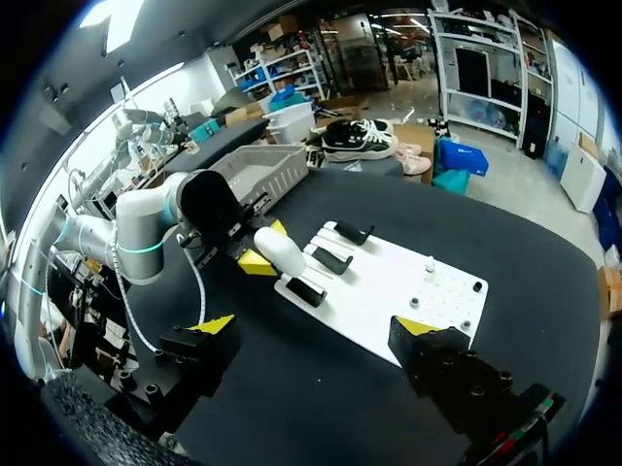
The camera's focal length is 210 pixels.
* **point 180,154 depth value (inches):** 69
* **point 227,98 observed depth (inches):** 122
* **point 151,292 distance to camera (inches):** 17
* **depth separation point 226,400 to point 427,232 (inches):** 4
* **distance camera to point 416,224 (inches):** 13
